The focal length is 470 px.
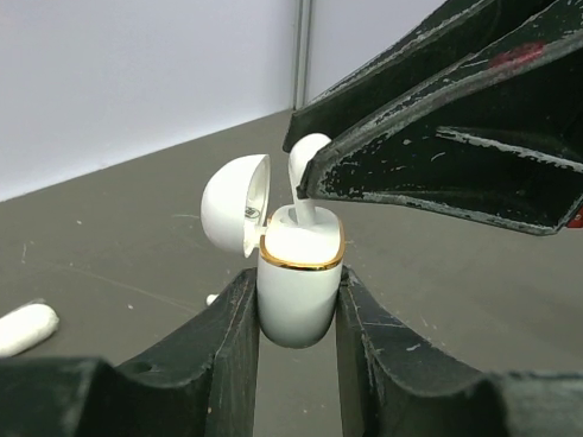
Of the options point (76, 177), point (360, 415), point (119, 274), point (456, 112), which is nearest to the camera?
point (360, 415)

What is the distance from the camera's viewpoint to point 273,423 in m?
0.37

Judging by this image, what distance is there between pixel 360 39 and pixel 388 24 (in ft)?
0.23

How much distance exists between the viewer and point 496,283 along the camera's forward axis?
54.1cm

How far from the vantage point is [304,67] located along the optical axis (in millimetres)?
1024

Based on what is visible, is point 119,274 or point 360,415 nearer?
point 360,415

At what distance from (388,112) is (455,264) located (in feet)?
1.61

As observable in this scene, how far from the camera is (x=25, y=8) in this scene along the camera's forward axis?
23.42 inches

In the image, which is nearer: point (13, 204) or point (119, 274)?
point (119, 274)

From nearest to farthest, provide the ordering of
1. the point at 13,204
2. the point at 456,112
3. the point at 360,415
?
1. the point at 360,415
2. the point at 456,112
3. the point at 13,204

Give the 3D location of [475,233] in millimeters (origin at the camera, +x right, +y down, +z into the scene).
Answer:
(252, 20, 632)

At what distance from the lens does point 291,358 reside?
43.0cm

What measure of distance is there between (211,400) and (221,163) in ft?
2.40

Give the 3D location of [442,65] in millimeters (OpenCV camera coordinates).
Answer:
(44, -44, 133)

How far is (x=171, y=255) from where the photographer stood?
55.1cm

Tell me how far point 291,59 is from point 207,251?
1.976 feet

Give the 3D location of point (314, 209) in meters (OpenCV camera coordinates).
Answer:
(0.006, -0.002, 0.129)

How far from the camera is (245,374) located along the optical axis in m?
0.10

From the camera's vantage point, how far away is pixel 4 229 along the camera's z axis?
1.894ft

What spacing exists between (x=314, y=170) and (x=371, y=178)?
0.055 feet

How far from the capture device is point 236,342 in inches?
3.51

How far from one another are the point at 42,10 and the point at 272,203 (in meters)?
0.40

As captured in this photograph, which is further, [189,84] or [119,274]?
[189,84]
